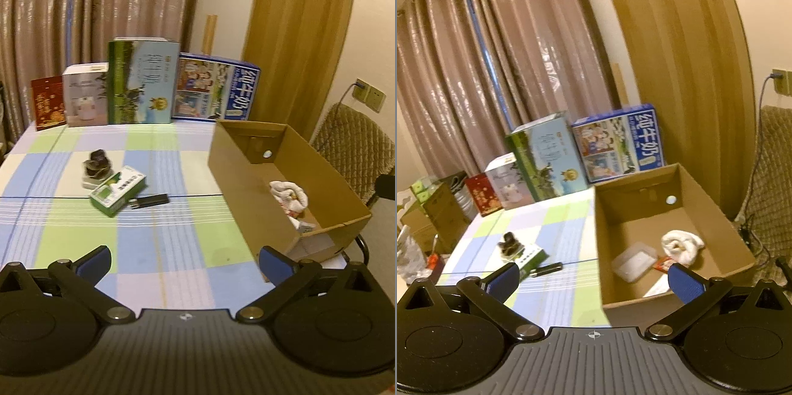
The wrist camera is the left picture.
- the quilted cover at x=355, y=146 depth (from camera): 73.3 centimeters
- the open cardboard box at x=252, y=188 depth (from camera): 37.1 centimeters
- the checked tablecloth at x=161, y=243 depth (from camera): 38.5 centimeters
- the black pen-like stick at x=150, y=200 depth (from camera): 44.6 centimeters
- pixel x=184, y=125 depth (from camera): 71.2 centimeters
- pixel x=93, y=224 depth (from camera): 38.5 centimeters
